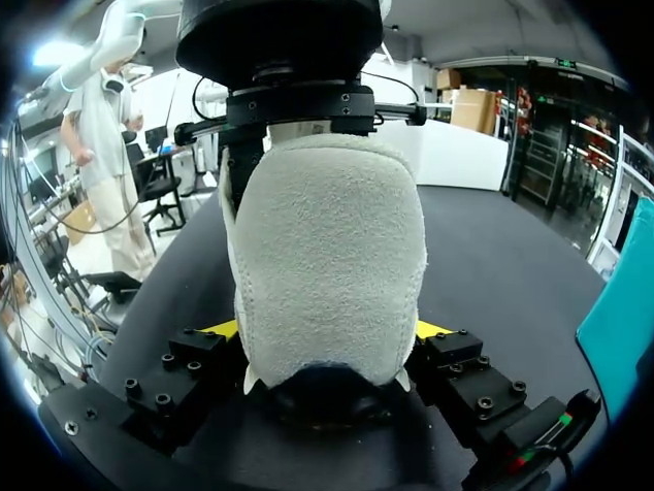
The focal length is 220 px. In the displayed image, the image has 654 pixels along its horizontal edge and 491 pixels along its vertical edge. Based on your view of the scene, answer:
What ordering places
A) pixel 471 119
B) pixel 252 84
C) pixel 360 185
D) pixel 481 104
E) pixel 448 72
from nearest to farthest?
1. pixel 360 185
2. pixel 252 84
3. pixel 481 104
4. pixel 471 119
5. pixel 448 72

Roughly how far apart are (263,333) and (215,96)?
201.2 centimetres

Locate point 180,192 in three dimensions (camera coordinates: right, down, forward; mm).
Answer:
(-1357, -484, 1643)

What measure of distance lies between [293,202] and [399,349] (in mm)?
57

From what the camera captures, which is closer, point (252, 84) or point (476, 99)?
point (252, 84)

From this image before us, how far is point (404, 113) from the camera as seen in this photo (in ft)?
0.346

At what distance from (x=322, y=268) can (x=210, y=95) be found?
200.8 cm

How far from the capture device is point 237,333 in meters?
0.084

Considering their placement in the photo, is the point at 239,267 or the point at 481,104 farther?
the point at 481,104

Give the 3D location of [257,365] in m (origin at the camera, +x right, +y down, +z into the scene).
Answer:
(-0.023, 0.040, 0.063)

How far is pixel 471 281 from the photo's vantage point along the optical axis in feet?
0.570

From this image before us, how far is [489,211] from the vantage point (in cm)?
32.8

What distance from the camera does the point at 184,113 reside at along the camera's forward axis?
314.9cm

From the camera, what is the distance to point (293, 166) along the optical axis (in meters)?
0.059

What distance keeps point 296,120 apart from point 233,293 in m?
0.134

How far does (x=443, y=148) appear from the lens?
1.235 ft

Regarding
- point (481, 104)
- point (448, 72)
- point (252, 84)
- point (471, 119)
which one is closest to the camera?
point (252, 84)

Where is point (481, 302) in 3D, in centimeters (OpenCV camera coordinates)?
(13.3, 5.0, 15.0)

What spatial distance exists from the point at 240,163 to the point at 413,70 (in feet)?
17.769

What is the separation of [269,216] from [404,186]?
41 mm

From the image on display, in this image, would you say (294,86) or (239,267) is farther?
(294,86)

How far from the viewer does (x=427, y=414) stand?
0.083m

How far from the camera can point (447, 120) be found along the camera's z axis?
3.490 metres
